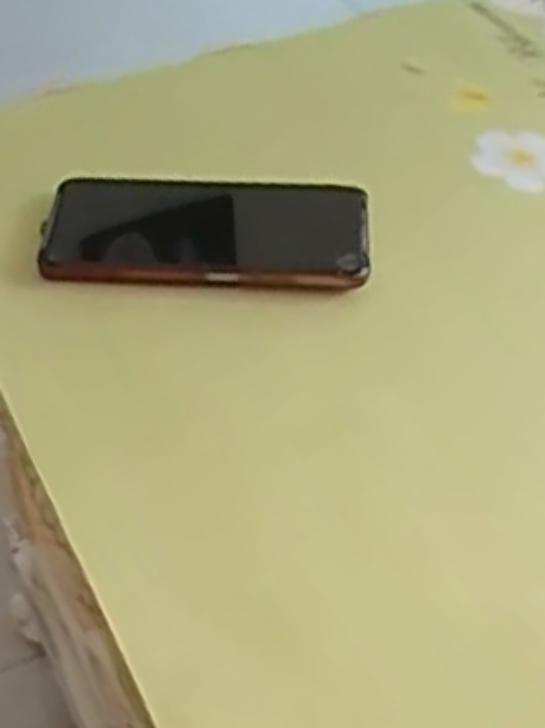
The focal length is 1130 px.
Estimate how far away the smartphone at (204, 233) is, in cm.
57.6
